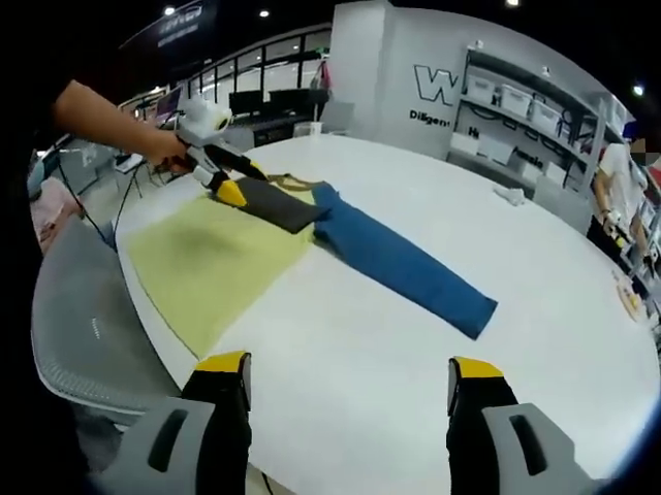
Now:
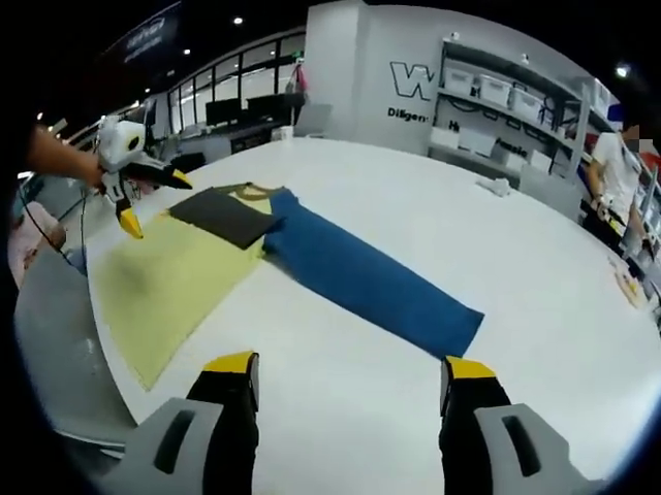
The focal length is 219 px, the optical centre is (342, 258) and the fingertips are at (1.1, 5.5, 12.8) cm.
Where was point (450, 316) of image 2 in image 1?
[471, 301]
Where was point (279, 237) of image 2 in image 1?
[328, 225]
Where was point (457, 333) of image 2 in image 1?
[476, 315]
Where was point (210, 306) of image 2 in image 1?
[265, 283]
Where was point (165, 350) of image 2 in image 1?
[219, 321]
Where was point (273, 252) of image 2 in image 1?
[322, 237]
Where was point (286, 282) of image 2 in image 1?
[336, 264]
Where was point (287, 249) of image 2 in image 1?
[336, 236]
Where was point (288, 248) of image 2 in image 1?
[336, 235]
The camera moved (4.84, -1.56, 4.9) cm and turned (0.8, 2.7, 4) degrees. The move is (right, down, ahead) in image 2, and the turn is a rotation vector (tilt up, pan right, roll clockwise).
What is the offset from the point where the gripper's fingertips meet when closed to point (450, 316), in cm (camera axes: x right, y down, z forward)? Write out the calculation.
Same point in image 1: (471, 301)
Lens distortion: large, but it has little effect on this depth
Corrected for the turn = (471, 301) rotated by (-0.8, -2.7, -4) degrees = (460, 294)
Disparity in y = 294 − 316 = -22 px
Pixels from centre = 294 − 258 = 36 px
Depth = (focal length × move down − pixels from centre × move ahead) / disparity = (219 × (-1.56) − 36 × 4.9) / (-22) = (-341.64 − 176.4) / (-22) = -518.04 / (-22) = 23.5 cm
Right of the camera ≈ 13.1 cm
Down from the camera ≈ 7.0 cm
From the fingertips = (right, down, depth) − fingertips = (13.1, 7.0, 23.5) − (1.1, 5.5, 12.8) = (12.0, 1.5, 10.7) cm
Between the fingers? no
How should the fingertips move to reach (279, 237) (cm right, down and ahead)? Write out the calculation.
Same point in image 1: (328, 225)
Lens distortion: small
Corrected for the turn = (328, 225) rotated by (-0.8, -2.7, -4) degrees = (315, 229)
Disparity in x = 315 − 279 = 36 px
Pixels from centre = 315 − 342 = -27 px
Depth = (focal length × move right − pixels from centre × move ahead) / disparity = (219 × 4.84 − (-27) × 4.9) / 36 = (1059.96 − (-132.3)) / 36 = 1192.26 / 36 = 33.1 cm
Right of the camera ≈ -9.9 cm
Down from the camera ≈ -3.3 cm
From the fingertips = (right, down, depth) − fingertips = (-9.9, -3.3, 33.1) − (1.1, 5.5, 12.8) = (-11.0, -8.8, 20.3) cm
Between the fingers? no
